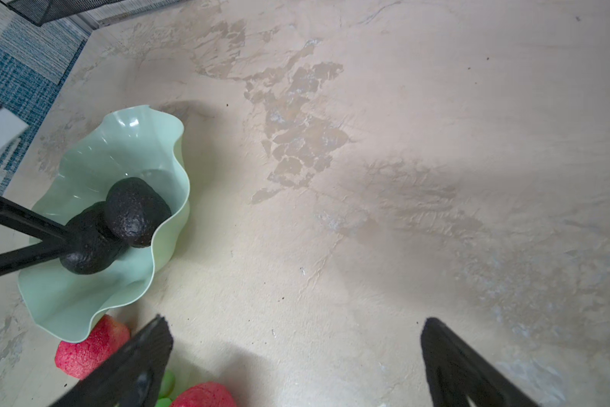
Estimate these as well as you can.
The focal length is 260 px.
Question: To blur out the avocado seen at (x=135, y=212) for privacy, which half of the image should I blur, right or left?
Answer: left

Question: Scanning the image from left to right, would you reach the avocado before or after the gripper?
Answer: before

